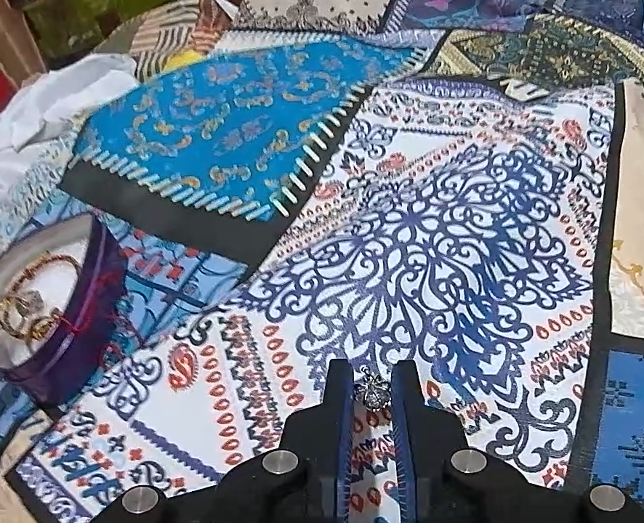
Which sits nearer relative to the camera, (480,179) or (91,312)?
(480,179)

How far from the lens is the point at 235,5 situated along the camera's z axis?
895mm

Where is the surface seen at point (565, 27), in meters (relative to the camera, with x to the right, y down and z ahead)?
(0.233, -0.232, 0.350)

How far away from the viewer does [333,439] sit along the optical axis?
8.9 centimetres

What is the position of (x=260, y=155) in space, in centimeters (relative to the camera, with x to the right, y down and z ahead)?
(-3.9, -6.6, 27.5)

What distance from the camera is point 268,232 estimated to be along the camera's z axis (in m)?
0.239

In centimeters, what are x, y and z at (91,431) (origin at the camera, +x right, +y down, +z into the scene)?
(-8.3, 5.9, 13.7)

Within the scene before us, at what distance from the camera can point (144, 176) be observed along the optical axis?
283 mm

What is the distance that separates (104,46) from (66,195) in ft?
3.187

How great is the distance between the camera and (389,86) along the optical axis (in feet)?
0.935

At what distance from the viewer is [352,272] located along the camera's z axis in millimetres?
158

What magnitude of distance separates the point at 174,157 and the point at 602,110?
0.884ft

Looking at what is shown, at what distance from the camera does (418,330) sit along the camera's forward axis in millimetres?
140

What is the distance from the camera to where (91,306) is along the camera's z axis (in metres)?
0.198

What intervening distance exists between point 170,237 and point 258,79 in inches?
6.28

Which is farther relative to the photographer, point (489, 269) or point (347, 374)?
point (489, 269)

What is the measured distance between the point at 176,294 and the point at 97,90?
79.1cm

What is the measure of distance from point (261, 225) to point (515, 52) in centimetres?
27.9

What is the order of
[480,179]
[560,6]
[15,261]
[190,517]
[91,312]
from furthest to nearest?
[560,6]
[15,261]
[91,312]
[480,179]
[190,517]

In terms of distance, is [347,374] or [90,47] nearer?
[347,374]

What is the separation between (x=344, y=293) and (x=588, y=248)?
0.326 ft

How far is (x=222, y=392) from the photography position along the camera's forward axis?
0.143m

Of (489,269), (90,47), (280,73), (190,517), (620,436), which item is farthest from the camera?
(90,47)
